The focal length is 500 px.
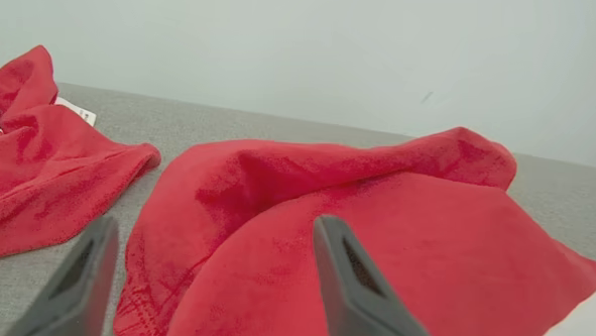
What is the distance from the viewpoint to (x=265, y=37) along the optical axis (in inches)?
23.34

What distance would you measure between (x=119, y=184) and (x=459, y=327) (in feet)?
0.592

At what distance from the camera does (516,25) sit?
64.1 cm

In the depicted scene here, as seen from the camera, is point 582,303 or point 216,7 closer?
point 582,303

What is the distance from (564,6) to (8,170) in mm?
641

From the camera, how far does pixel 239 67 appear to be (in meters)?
0.603

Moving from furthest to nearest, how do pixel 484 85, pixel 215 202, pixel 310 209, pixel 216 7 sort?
pixel 484 85, pixel 216 7, pixel 310 209, pixel 215 202

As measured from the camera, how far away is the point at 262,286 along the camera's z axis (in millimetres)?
186

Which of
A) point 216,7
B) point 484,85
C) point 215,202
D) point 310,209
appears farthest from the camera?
point 484,85

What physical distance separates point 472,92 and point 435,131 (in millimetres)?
65

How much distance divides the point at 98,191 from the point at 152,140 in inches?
3.74

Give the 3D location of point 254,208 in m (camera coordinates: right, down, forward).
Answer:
(-0.020, 0.018, 0.228)

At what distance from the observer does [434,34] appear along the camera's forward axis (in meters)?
0.629

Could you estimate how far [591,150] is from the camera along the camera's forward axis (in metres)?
0.741

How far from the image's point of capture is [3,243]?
207 millimetres

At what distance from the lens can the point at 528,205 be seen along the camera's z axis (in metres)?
0.397

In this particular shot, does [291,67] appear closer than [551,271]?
No

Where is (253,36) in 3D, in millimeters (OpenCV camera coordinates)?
(-53, -155, 589)

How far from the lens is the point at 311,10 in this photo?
58.9 centimetres

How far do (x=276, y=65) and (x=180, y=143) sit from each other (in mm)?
289

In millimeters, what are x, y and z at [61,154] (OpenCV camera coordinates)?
(-132, -8, 261)

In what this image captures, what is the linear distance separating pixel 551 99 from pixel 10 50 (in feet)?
2.220

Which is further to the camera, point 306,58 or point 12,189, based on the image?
point 306,58
